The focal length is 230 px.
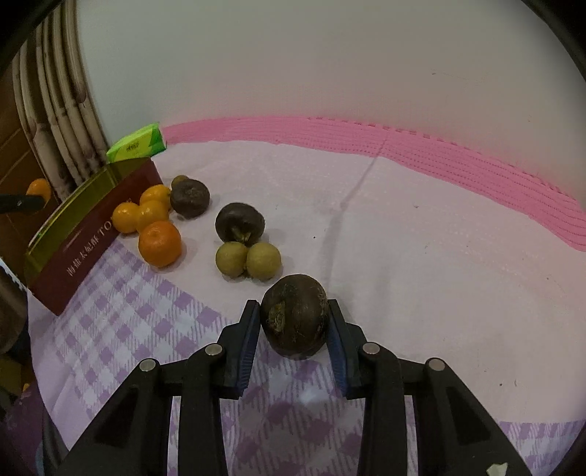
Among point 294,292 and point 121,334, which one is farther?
point 121,334

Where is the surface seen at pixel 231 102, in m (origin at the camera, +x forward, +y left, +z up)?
(0.448, 0.141, 0.350)

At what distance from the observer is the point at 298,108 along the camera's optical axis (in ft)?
1.299

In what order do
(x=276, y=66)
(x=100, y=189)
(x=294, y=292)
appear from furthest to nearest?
1. (x=276, y=66)
2. (x=100, y=189)
3. (x=294, y=292)

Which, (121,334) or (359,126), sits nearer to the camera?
(121,334)

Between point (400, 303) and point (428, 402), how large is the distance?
84 mm

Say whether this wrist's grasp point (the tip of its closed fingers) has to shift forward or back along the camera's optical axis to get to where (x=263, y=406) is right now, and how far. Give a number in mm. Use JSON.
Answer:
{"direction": "back", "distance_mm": 33}

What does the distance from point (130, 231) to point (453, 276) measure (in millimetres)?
307

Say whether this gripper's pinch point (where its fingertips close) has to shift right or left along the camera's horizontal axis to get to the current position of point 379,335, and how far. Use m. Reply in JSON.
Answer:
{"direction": "right", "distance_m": 0.051}

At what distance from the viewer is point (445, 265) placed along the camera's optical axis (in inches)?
5.50

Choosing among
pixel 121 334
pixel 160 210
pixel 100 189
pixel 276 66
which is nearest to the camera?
pixel 121 334

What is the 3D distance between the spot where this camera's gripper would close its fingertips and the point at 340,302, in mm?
30

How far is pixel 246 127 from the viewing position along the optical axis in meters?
0.395

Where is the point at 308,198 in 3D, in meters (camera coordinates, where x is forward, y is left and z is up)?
(0.209, -0.018, 0.047)

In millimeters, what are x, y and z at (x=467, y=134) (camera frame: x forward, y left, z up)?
(260, -306, 196)

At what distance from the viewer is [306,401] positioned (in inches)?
3.79

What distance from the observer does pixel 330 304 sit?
0.108m

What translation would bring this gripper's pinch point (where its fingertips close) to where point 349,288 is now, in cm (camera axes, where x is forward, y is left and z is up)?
(1.1, -3.7, 1.0)

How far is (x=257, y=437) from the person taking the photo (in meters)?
0.084

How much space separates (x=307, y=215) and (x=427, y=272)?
4.31 inches

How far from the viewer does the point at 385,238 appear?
164mm

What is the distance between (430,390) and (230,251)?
134mm

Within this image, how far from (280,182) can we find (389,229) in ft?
0.409

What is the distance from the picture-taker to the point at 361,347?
0.247 ft

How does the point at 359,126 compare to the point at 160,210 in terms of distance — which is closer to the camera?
the point at 160,210

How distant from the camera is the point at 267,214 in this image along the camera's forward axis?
0.199 metres
